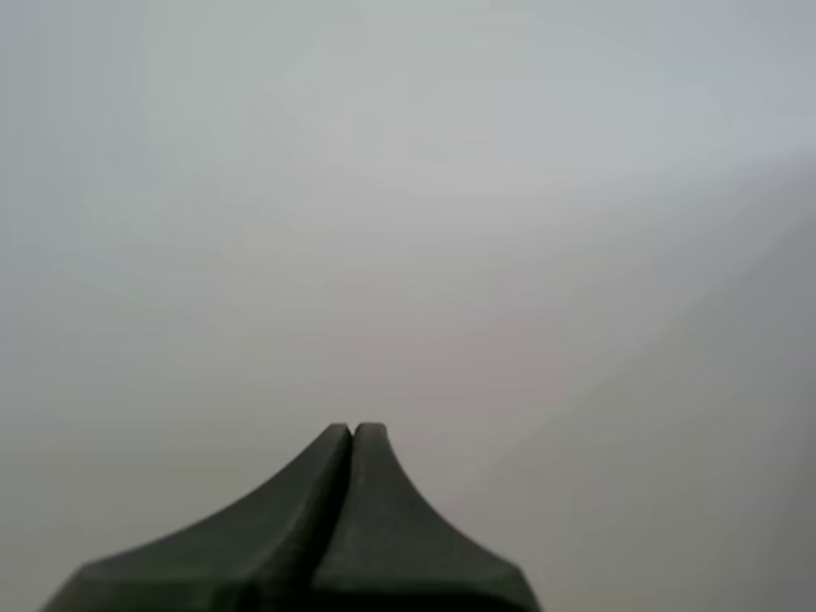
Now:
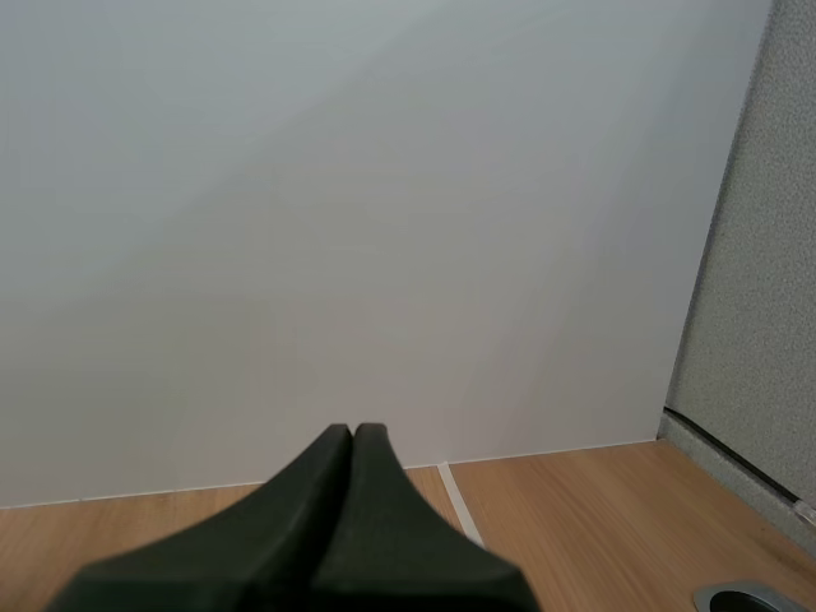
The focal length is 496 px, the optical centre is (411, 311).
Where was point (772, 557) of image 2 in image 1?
out of view
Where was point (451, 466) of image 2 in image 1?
out of view
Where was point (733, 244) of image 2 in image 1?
out of view
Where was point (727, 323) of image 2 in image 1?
out of view
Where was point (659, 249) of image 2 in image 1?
out of view
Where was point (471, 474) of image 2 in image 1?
out of view
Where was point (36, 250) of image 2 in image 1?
out of view
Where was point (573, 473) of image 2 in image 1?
out of view
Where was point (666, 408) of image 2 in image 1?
out of view
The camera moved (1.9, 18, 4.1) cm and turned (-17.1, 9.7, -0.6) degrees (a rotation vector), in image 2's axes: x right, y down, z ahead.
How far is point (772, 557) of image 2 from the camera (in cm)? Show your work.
Same point in image 1: out of view, so can't triangulate
Depth ≈ 40.6 cm
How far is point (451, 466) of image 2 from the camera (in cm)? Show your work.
Same point in image 1: out of view, so can't triangulate
Depth ≈ 50.5 cm
